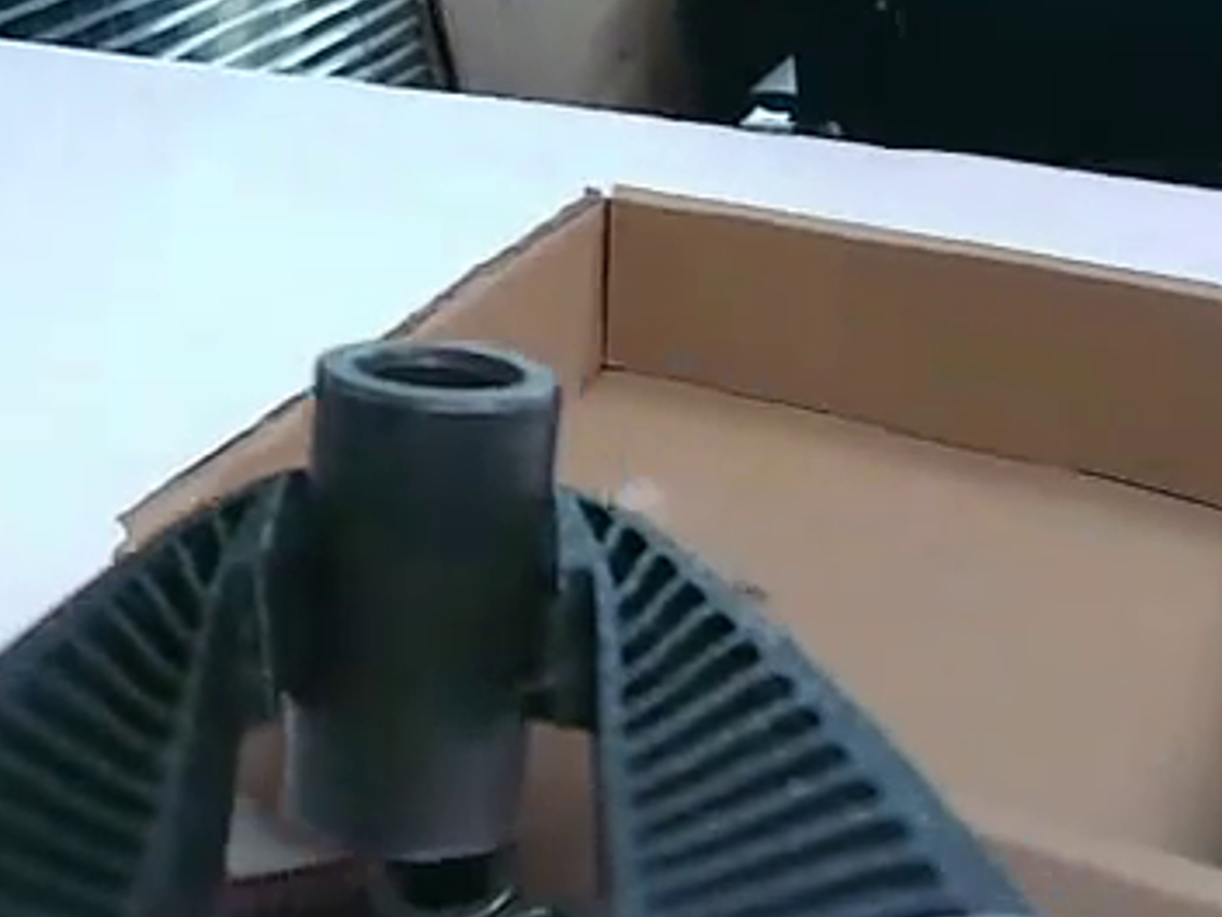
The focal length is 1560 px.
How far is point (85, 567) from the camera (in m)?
0.297
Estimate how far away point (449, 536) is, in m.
0.118
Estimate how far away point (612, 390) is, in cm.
33.0
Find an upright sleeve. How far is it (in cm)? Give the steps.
Position in the image: (425, 623)
Edges: (310, 594), (549, 614)
Size in pixels = √((549 - 310)² + (614 - 594)²) = 240 px
Physical size ≈ 1.9 cm
Depth = focal length · physical size / size in pixels = 1560 · 1.9 / 240 = 12.3 cm
